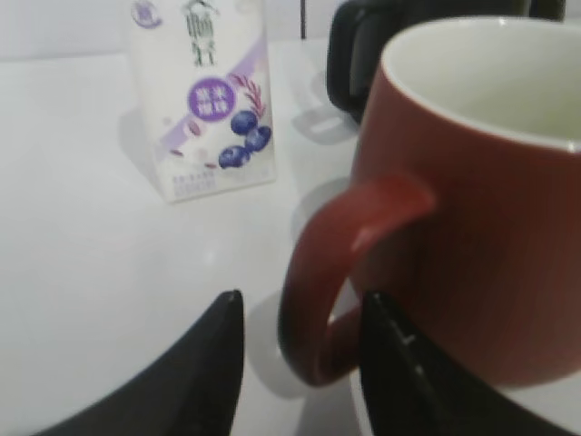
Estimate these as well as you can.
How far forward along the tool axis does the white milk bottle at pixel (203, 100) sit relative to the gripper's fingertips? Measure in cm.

8.1 cm.

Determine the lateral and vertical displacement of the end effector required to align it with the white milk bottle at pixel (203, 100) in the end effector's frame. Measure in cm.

Left by 3.8 cm, up by 4.7 cm.

